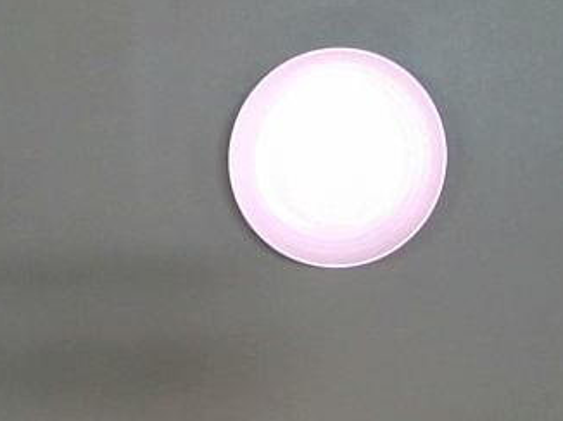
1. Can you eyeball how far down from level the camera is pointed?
Roughly 85°.
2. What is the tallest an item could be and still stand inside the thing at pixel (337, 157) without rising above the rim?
Roughly 1.3 cm.
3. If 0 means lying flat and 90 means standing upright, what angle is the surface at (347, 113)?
Roughly 0°.
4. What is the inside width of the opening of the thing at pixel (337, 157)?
Roughly 18.2 cm.
